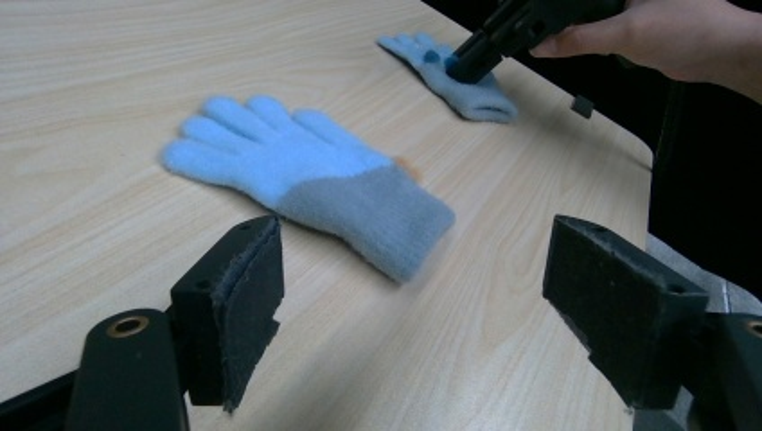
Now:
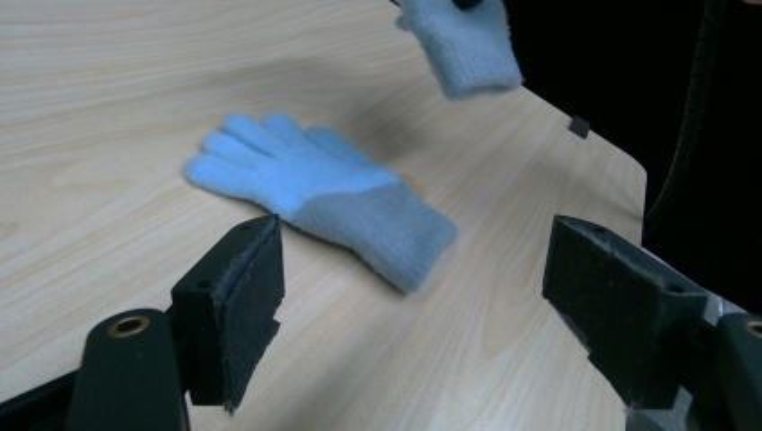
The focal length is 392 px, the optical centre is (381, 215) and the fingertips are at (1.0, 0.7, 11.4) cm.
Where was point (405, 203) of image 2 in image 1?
[398, 188]
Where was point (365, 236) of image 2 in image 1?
[355, 223]
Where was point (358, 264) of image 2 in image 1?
[348, 253]
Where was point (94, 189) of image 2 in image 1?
[61, 178]
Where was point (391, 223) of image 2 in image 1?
[383, 209]
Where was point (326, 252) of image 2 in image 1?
[313, 241]
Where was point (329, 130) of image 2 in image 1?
[319, 112]
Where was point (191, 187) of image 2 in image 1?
[168, 174]
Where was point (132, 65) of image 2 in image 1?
[106, 46]
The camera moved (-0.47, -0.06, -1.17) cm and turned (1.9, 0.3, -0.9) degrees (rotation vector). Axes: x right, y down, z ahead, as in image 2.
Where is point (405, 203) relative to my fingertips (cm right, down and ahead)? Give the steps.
Same point in image 1: (398, 188)
Lens distortion: small
Without the rotation = (398, 188) rotated by (-1.9, -0.3, 0.9) degrees = (396, 201)
Shift in x = 396 − 405 = -9 px, too small to triangulate
Estimated depth ≈ 20.2 cm
Right of the camera = (x − centre x) × depth / focal length = (405 − 381) × 20.2 / 392 = 1.2 cm
Down from the camera = (y − centre y) × depth / focal length = (203 − 215) × 20.2 / 392 = -0.6 cm
From the fingertips = (right, down, depth) − fingertips = (1.2, -0.6, 20.2) − (1.0, 0.7, 11.4) = (0.2, -1.3, 8.8) cm
Is that point where the fingertips would close? no
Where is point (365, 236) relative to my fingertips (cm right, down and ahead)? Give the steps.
Same point in image 1: (355, 223)
Lens distortion: small
Without the rotation = (355, 223) rotated by (-1.9, -0.3, 0.9) degrees = (353, 236)
Shift in x = 353 − 365 = -12 px
Pixels from centre = 353 − 381 = -28 px
Depth = (focal length × move right − pixels from centre × move ahead) / shift = (392 × (-0.47) − (-28) × (-1.17)) / (-12) = (-184.24 − 32.76) / (-12) = -217 / (-12) = 18.1 cm
Right of the camera = (x − centre x) × depth / focal length = (365 − 381) × 18.1 / 392 = -0.7 cm
Down from the camera = (y − centre y) × depth / focal length = (236 − 215) × 18.1 / 392 = 1.0 cm
From the fingertips = (right, down, depth) − fingertips = (-0.7, 1.0, 18.1) − (1.0, 0.7, 11.4) = (-1.7, 0.3, 6.7) cm
Is that point where the fingertips would close? no
